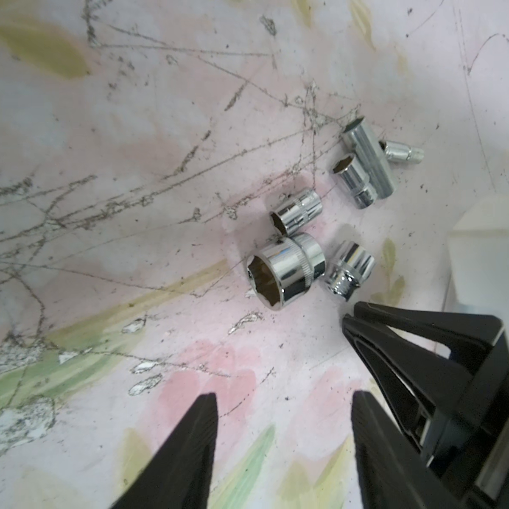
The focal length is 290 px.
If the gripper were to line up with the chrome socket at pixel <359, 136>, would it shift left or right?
right
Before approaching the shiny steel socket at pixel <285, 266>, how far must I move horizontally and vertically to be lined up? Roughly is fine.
right by 0 centimeters, up by 2 centimeters
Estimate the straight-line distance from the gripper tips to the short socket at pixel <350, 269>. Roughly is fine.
10 centimeters
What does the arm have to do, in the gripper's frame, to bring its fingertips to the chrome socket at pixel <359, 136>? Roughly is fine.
right by 4 centimeters, up by 7 centimeters, forward by 11 centimeters
